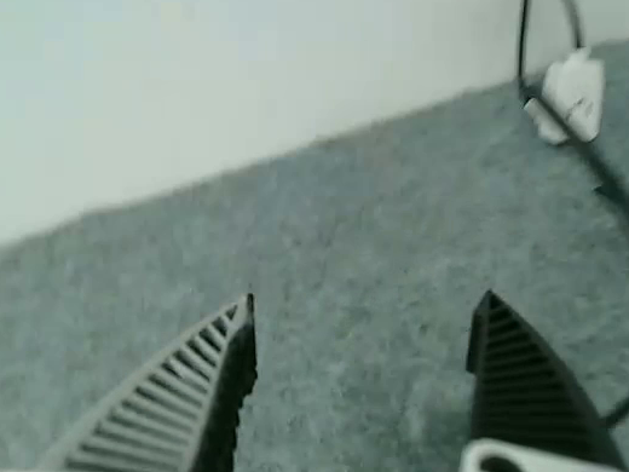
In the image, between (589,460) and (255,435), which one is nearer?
(589,460)

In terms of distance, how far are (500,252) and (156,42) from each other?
254 millimetres

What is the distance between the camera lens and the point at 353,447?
0.802ft

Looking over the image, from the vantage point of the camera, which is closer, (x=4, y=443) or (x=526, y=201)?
(x=4, y=443)

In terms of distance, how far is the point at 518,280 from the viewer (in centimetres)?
29.1

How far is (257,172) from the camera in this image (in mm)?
420

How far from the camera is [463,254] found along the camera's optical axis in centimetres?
31.2

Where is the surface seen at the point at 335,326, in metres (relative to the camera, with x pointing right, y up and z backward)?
(0.011, -0.048, -0.295)

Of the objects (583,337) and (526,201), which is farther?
(526,201)

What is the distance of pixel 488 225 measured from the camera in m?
0.33

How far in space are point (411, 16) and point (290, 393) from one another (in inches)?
10.90

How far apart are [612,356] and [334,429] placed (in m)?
0.13

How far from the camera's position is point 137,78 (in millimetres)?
369

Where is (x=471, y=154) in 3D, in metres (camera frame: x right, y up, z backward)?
(0.109, 0.057, -0.379)

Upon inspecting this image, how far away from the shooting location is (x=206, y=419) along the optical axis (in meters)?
0.09

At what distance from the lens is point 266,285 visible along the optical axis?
329 millimetres

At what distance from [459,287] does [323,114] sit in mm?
189
